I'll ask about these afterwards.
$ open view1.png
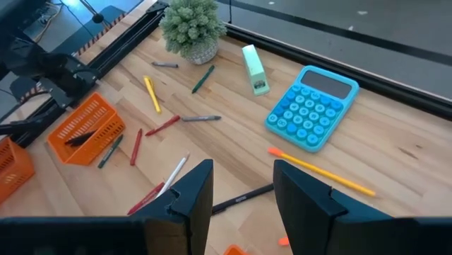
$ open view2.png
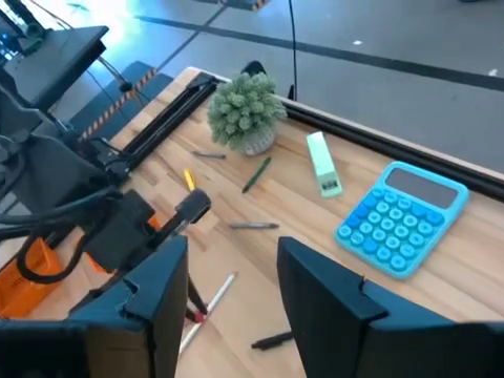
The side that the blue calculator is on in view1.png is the right.
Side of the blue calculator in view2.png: right.
